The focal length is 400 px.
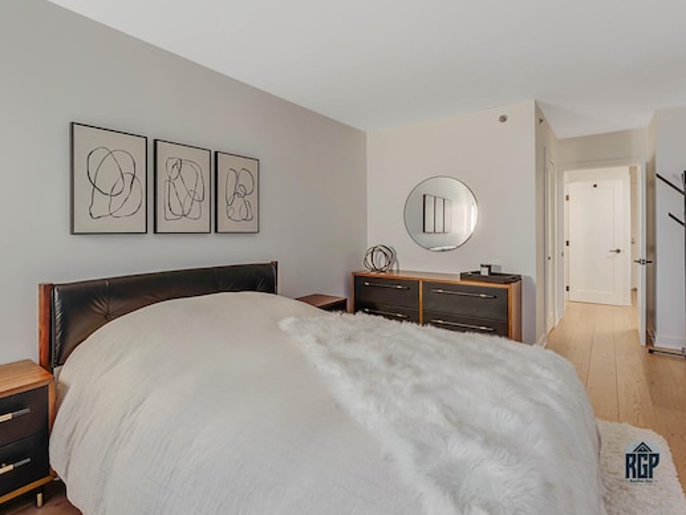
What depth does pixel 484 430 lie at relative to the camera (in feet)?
3.85

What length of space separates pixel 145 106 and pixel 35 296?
4.16 feet

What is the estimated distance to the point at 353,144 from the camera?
14.3 feet

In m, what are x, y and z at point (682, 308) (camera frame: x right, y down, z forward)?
(3.31, 0.50, 3.98)

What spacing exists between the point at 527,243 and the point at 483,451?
3.02 m

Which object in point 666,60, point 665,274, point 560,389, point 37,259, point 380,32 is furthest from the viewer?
point 665,274

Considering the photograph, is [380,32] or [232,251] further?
[232,251]

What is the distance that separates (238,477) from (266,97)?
291 centimetres

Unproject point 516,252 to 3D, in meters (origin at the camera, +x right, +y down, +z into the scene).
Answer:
(1.60, -0.04, 3.73)

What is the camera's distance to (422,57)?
2709mm

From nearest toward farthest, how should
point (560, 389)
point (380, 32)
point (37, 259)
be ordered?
point (560, 389) → point (37, 259) → point (380, 32)

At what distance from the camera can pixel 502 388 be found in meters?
1.44

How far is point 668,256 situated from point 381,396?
163 inches

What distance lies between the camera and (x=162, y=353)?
1698 mm

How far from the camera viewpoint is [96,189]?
85.8 inches

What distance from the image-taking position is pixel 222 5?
6.84 ft

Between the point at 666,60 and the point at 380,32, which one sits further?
the point at 666,60

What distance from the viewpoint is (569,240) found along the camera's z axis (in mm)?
6915

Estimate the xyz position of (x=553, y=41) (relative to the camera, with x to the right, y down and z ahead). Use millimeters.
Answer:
(1302, -1334, 2519)

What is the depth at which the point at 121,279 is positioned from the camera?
221cm

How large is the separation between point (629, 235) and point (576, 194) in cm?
102

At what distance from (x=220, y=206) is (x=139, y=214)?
23.6 inches

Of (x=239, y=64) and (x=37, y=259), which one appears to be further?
(x=239, y=64)
